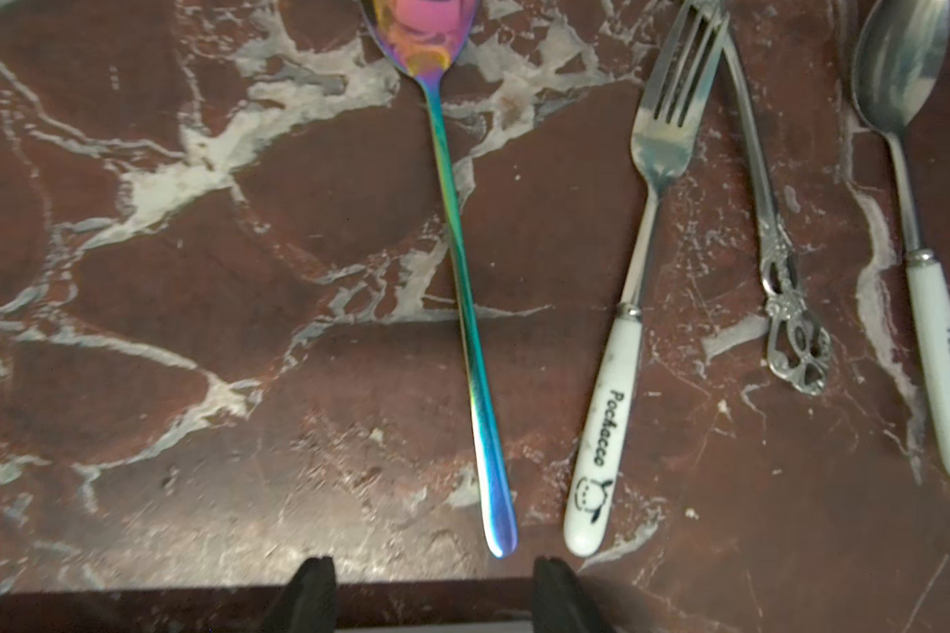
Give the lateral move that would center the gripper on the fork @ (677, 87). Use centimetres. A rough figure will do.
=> It comes to 8 cm right.
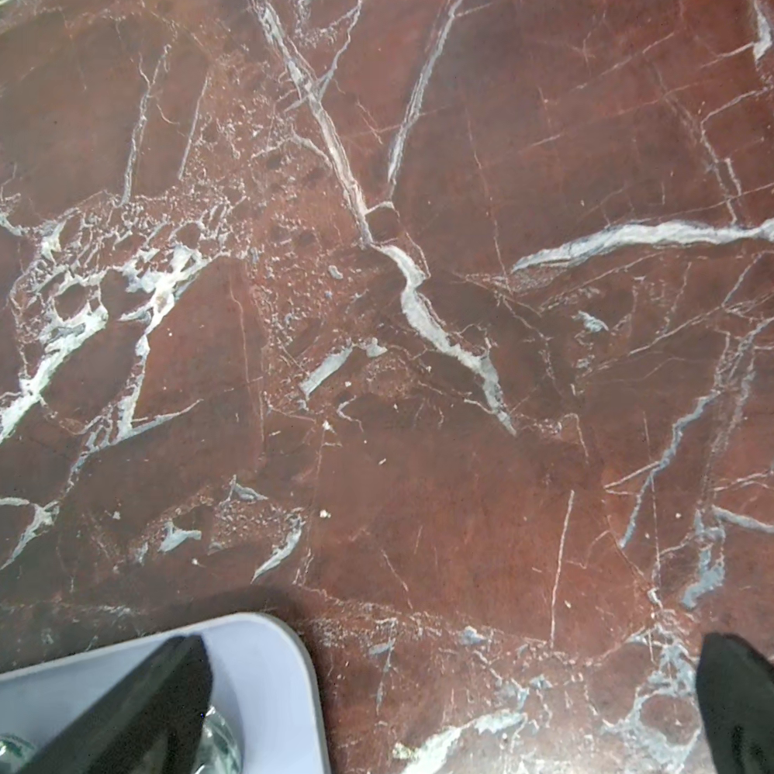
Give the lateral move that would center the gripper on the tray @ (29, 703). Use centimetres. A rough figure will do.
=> It comes to 22 cm left.
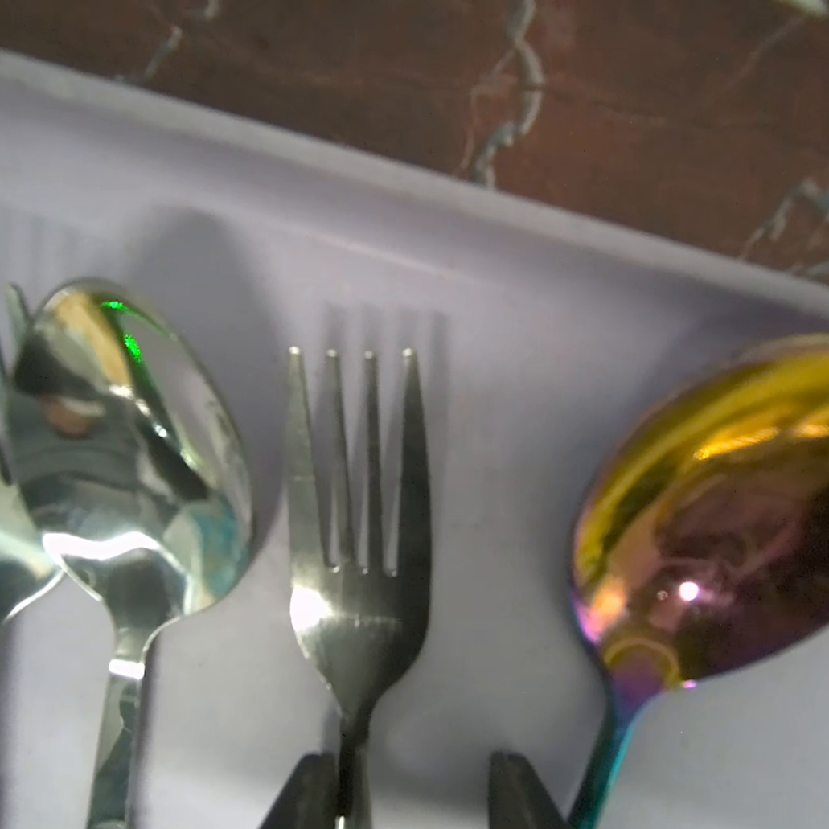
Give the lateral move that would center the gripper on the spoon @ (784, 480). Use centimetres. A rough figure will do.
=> It comes to 4 cm right.
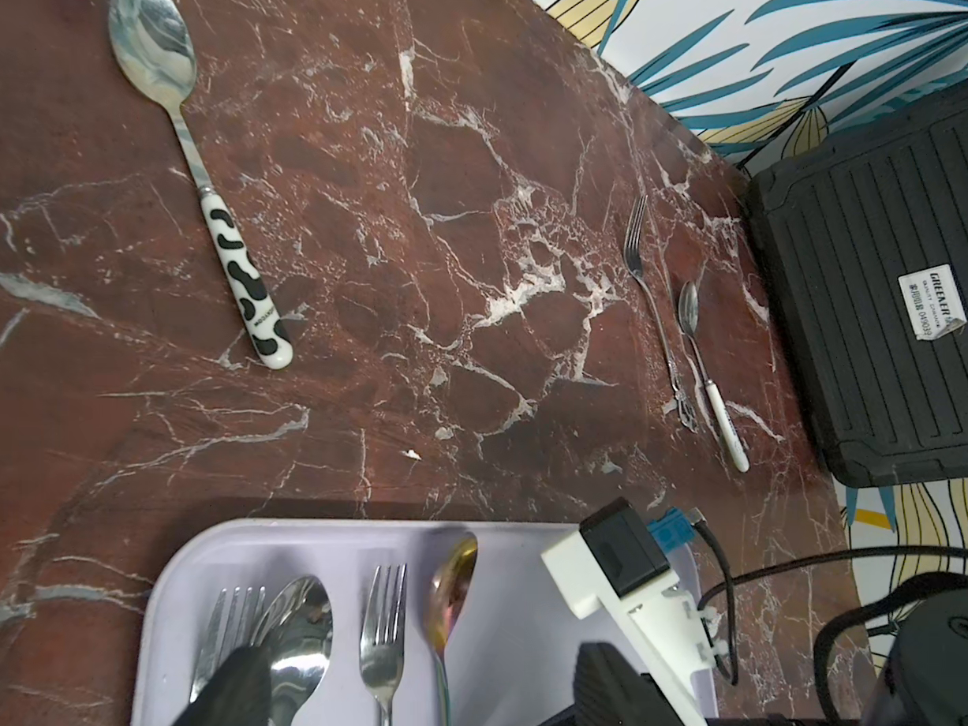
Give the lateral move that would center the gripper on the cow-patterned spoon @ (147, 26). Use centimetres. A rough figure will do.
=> It comes to 12 cm left.
